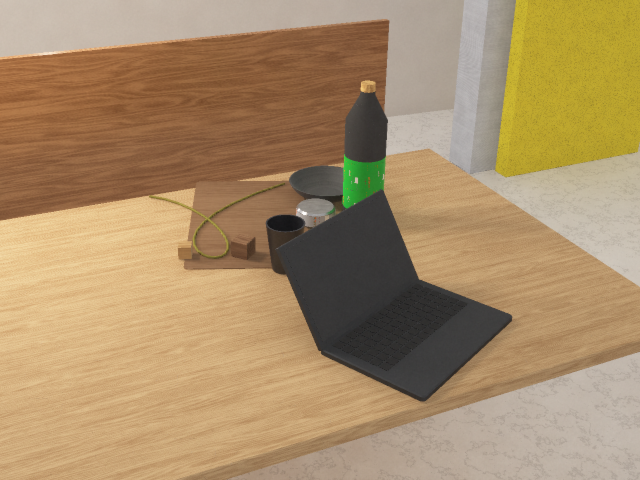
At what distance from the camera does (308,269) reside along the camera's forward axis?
1.448 meters

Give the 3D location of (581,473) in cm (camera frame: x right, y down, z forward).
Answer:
(69.9, 62.4, 230.2)

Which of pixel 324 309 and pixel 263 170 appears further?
pixel 263 170

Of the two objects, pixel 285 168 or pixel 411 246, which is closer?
pixel 411 246

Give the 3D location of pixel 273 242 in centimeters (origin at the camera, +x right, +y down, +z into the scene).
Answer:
(-8.8, 0.5, 163.8)

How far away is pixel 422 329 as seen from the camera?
4.896 ft

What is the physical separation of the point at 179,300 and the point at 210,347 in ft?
0.541

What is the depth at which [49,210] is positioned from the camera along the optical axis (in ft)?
7.144

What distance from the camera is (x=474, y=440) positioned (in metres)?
2.410

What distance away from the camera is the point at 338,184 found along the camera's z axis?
2.030 metres

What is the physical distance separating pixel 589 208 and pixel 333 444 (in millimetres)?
2764

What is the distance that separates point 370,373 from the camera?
1383 mm

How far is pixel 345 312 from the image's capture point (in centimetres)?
149.1

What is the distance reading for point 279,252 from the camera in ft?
4.636

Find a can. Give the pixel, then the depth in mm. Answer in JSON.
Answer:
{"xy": [315, 211], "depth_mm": 1841}

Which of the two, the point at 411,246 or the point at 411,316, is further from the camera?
the point at 411,246

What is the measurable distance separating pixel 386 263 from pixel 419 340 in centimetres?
18.6

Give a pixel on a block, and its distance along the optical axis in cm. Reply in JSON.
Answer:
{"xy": [243, 246], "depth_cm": 170.7}

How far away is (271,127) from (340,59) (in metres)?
0.264
